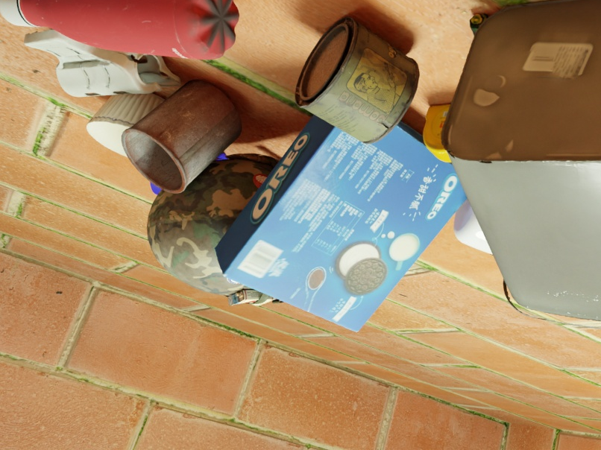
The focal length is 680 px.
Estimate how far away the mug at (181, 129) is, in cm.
79.5
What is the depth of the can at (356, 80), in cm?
61.2
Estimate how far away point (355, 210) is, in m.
0.733
